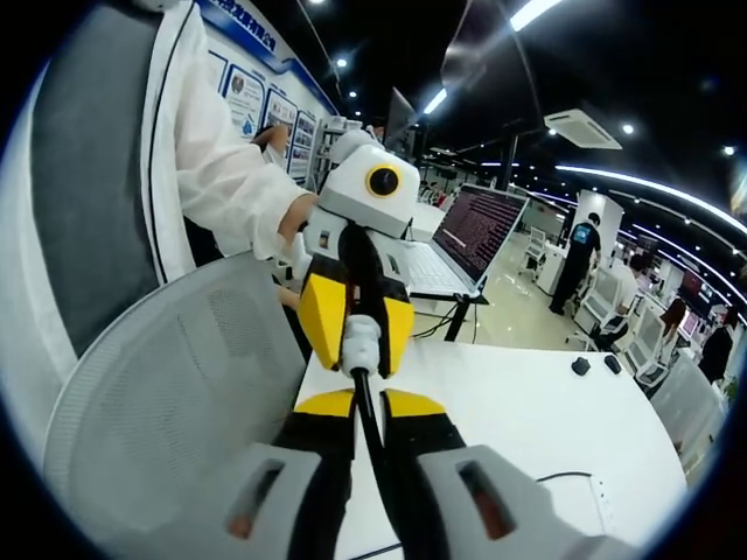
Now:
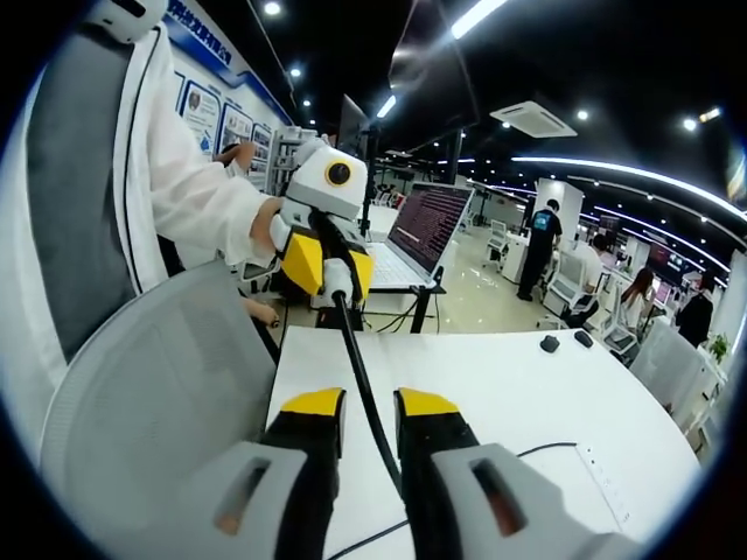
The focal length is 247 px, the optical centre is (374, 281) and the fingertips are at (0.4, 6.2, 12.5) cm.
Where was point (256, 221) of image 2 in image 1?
[285, 219]
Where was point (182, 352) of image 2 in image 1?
[205, 345]
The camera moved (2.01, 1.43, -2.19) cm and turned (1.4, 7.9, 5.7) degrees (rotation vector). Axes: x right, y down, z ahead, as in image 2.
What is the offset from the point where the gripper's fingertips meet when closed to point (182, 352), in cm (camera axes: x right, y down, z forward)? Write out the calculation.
Match in image 1: (205, 345)
Lens distortion: too large to triangulate
Depth by eye: about 23.0 cm
Right of the camera: about -24.0 cm
Down from the camera: about 9.0 cm
Offset = (right, down, depth) - fingertips = (-24.0, 9.0, 23.0) - (0.4, 6.2, 12.5) = (-24.4, 2.8, 10.5) cm
Is that point where the fingertips would close? no
